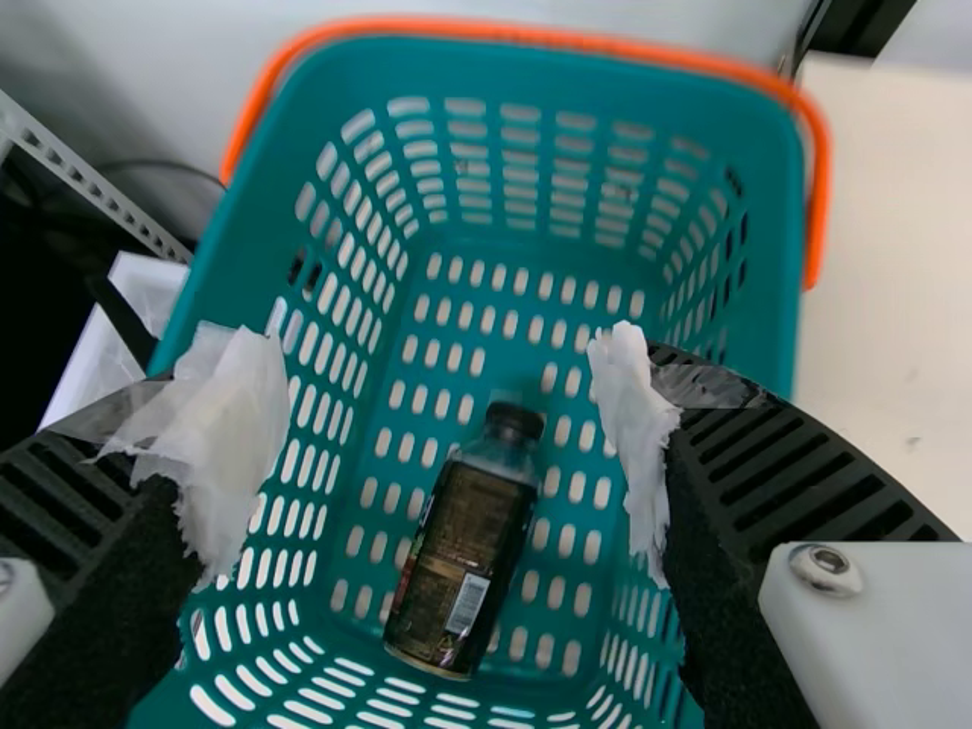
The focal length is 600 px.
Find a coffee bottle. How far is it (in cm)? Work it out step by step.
Pixel: (463, 561)
Endpoints: (423, 665), (519, 406)
Apparent span = √((519 - 423)² + (665 - 406)²) = 276 px
True span ≈ 16.2 cm
Distance from the camera = focal length · true span / apparent span = 600 · 16.2 / 276 = 35.2 cm
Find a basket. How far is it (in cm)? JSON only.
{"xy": [274, 138], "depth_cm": 29.8}
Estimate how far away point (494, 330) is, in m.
0.462
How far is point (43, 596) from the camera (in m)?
0.068
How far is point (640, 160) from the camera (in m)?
0.359
